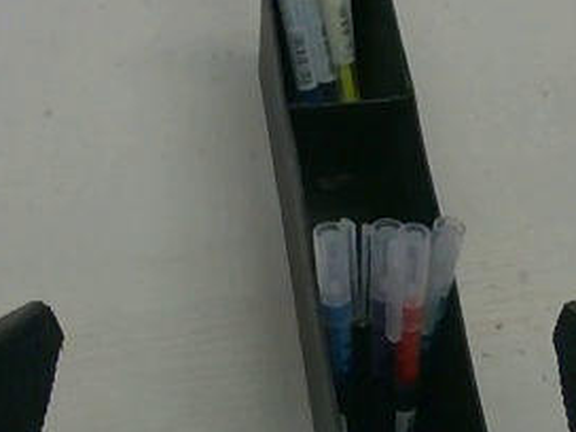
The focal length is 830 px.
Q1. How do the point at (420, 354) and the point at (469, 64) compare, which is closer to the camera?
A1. point at (420, 354)

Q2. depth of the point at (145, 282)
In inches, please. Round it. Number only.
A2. 15

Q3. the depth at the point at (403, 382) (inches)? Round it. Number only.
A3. 12

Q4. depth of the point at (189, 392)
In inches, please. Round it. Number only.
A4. 15

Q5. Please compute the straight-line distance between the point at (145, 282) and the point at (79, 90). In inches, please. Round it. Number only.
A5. 4

